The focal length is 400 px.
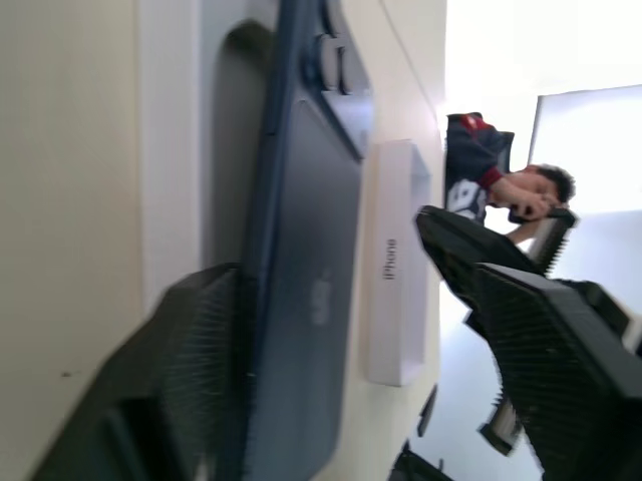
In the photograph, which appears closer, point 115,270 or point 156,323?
point 156,323

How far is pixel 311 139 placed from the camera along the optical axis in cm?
12.5

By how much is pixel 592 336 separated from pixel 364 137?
0.149 metres

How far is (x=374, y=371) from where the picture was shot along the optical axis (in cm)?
33.5

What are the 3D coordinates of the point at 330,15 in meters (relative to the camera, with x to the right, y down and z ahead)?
(0.003, -0.076, 0.130)

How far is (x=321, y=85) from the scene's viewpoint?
13.1 centimetres

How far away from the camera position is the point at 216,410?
80 mm

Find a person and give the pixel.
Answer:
(502, 180)

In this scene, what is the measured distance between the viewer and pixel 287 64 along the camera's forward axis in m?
0.108

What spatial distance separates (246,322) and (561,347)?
66 millimetres

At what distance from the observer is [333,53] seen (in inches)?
5.37

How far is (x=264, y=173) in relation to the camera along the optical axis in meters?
0.101

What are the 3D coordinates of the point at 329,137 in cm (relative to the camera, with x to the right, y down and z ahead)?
(0.3, -3.9, 14.8)

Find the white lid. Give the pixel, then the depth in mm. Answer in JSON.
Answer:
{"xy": [396, 272], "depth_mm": 331}

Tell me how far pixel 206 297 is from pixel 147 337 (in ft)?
0.040

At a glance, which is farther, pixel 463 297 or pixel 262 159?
pixel 463 297

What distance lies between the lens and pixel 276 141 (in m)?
0.103

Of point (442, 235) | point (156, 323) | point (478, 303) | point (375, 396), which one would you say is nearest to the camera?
point (156, 323)

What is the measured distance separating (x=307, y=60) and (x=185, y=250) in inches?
2.61
